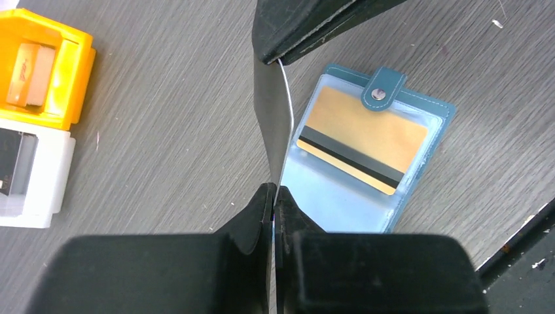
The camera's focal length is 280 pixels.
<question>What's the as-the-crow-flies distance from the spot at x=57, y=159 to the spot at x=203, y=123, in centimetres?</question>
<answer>approximately 19.6 centimetres</answer>
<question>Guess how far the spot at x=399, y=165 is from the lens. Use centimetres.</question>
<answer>approximately 20.2 centimetres</answer>
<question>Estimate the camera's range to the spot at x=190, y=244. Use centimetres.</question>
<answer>approximately 3.3 centimetres</answer>
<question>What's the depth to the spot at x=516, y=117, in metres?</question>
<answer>approximately 0.188 metres</answer>
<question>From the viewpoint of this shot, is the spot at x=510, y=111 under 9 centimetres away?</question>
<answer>no</answer>
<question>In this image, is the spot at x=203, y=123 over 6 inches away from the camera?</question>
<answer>yes</answer>
